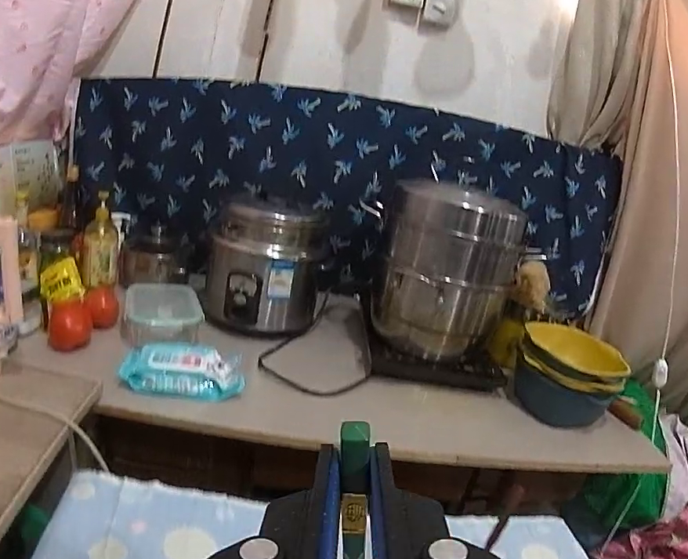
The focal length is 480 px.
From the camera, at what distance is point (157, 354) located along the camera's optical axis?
2.421 ft

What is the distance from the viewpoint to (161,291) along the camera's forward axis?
93.1 centimetres

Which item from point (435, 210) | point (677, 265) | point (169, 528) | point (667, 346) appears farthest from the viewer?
point (667, 346)

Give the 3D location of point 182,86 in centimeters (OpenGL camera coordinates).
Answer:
(-39.5, 48.1, -107.6)

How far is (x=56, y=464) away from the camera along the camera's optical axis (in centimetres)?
52.2

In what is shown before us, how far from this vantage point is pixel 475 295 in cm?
87.3

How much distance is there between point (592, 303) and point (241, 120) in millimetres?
1002

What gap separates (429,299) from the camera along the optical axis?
0.87 metres

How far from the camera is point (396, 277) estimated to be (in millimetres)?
904

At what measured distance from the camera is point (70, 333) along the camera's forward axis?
2.469ft

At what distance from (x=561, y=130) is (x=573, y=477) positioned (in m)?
0.92

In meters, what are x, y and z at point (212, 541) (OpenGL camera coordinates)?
(-0.149, -0.287, -0.465)

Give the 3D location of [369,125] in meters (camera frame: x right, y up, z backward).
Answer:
(0.060, 0.373, -1.121)

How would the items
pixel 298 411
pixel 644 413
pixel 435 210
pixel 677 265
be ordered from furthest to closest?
pixel 677 265 > pixel 644 413 > pixel 435 210 > pixel 298 411

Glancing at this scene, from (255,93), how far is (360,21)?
0.35 meters

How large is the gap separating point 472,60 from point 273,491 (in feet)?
3.84

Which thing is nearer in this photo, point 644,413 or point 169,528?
point 169,528

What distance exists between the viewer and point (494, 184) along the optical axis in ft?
3.87

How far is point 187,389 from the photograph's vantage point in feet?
2.33

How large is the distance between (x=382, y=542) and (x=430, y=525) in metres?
0.01

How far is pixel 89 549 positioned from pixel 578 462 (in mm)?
767

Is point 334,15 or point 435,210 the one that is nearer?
point 435,210
